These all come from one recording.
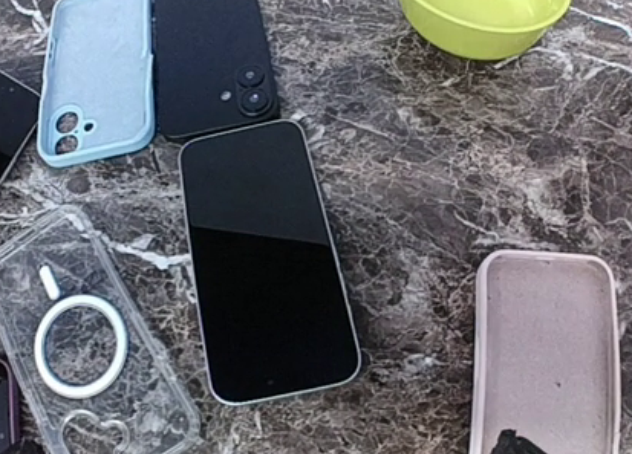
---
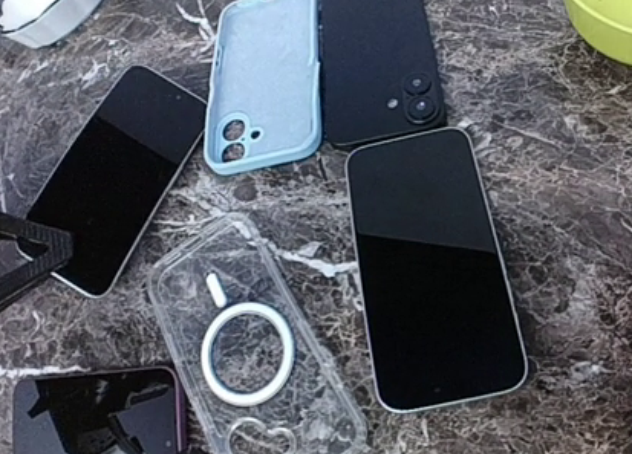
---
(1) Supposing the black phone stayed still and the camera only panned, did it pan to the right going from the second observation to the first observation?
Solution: yes
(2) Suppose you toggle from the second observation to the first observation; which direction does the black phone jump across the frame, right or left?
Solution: left
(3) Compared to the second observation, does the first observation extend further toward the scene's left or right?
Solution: right
